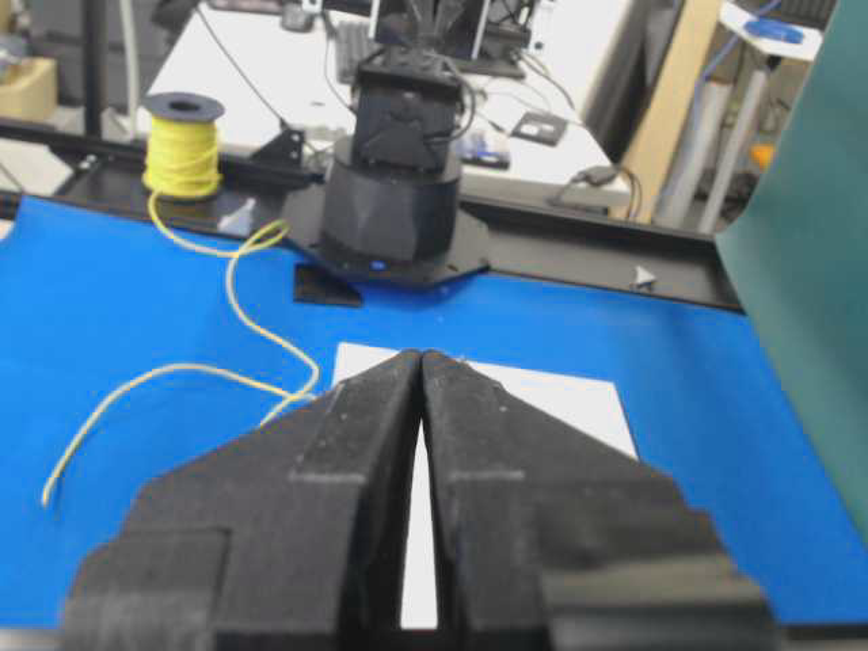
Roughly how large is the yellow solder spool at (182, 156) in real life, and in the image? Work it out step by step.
True size: about 10.4 cm
Opposite edges: (182, 201), (184, 92)
Size in the image = sqrt((184 - 182)^2 + (201 - 92)^2) = 109 px
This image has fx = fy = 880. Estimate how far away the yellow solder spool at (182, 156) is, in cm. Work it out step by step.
Distance from the camera = focal length * true size / size in the image = 880 * 10.4 / 109 = 84.0 cm
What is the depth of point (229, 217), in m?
0.819
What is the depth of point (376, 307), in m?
0.722
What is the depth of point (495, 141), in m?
1.162
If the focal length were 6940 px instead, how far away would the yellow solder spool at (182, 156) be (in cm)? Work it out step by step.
Distance from the camera = focal length * true size / size in the image = 6940 * 10.4 / 109 = 662.2 cm
